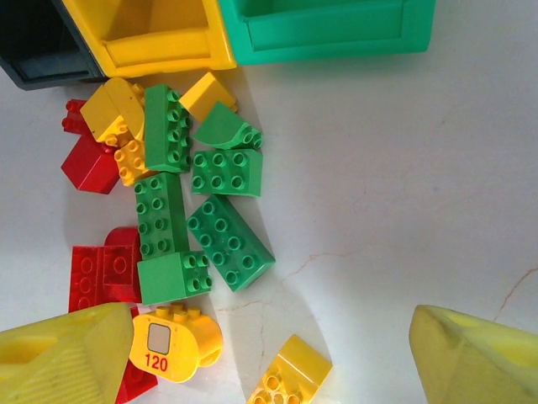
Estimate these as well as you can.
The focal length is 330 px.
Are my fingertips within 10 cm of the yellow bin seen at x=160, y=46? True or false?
false

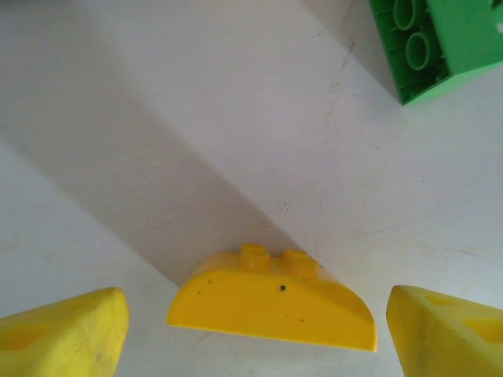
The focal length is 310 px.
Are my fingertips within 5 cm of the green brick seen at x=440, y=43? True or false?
false

